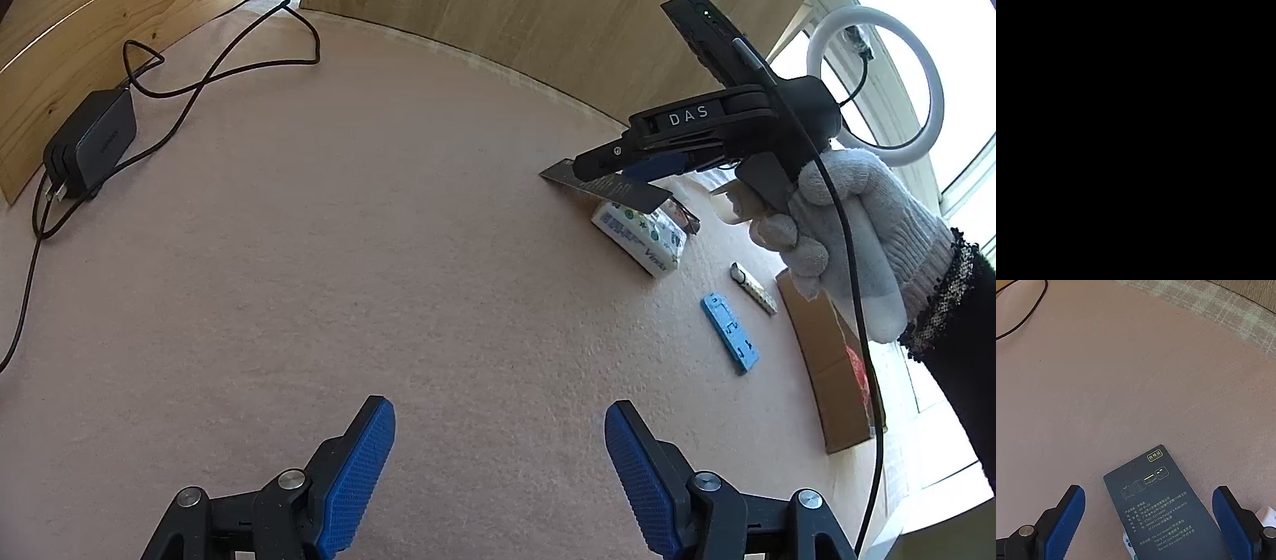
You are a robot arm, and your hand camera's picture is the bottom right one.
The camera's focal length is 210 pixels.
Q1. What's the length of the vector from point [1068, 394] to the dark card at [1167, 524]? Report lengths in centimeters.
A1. 13.6 cm

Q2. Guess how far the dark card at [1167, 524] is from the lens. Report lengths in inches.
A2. 4.4 in

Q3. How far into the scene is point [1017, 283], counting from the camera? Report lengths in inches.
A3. 11.1 in

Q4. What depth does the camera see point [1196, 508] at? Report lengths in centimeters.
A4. 11.1 cm

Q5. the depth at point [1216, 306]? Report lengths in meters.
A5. 0.172 m

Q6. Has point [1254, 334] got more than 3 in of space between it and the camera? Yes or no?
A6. Yes

